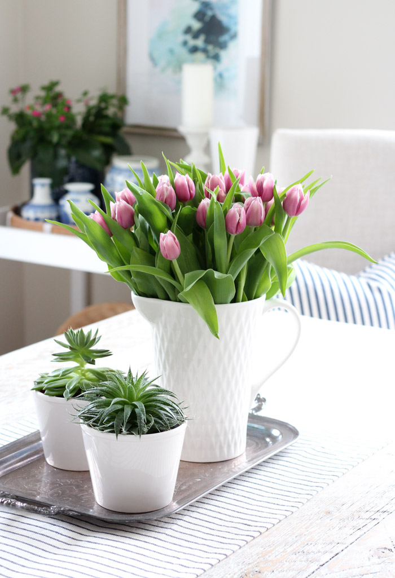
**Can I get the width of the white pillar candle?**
I'd put it at 9 cm.

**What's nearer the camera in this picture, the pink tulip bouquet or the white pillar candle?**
Looks like the pink tulip bouquet.

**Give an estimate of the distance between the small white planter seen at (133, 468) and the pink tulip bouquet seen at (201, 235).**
Estimated: 29 cm.

